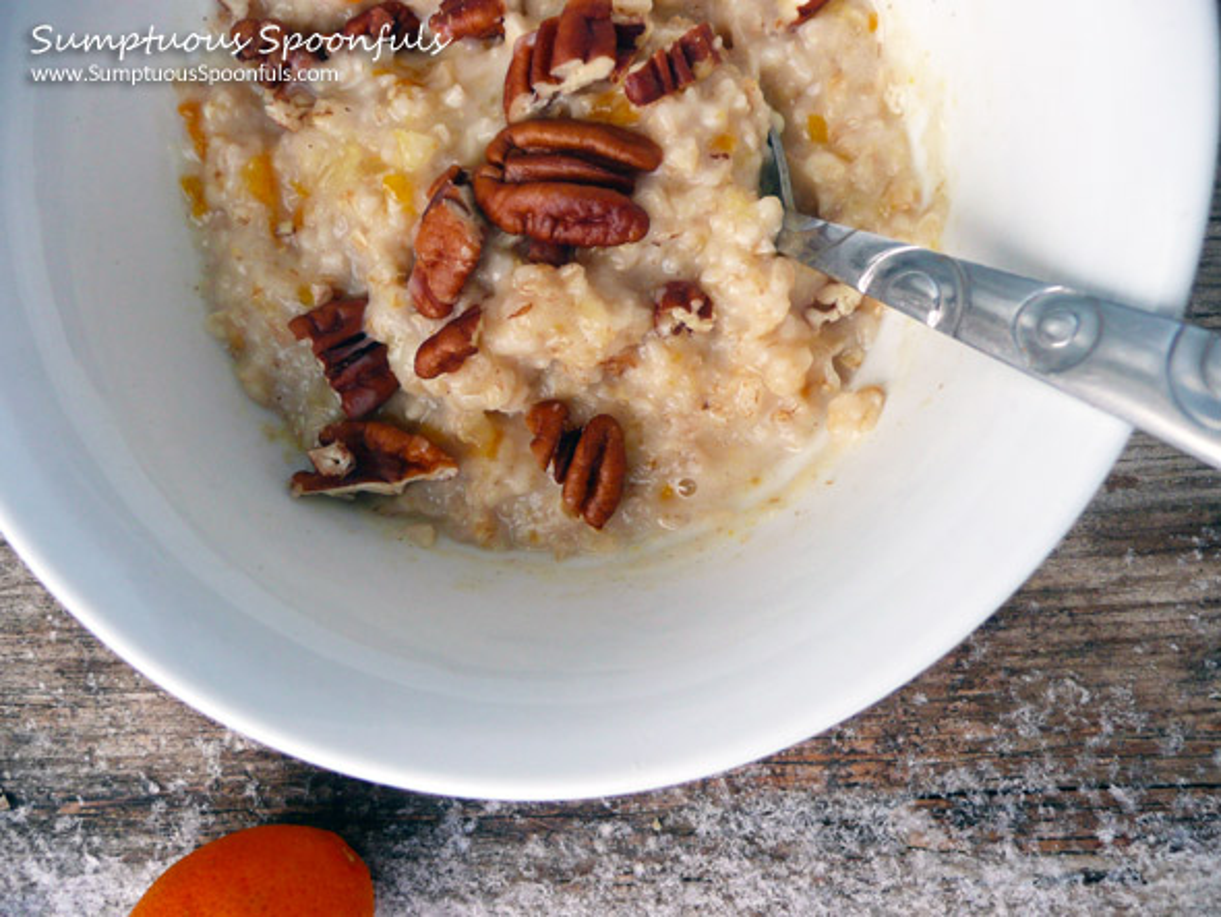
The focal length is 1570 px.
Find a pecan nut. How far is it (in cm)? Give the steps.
Position in the image: (566, 183)
Edge pixels: (474, 179), (654, 168)
Span in pixels = sqrt((654 - 474)^2 + (179 - 168)^2) = 180 px
True span: about 2.9 cm
Distance from the camera = focal length * true span / span in pixels = 1570 * 2.9 / 180 = 25.3 cm
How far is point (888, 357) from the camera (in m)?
0.268
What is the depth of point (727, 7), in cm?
26.8
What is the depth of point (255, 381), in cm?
27.3
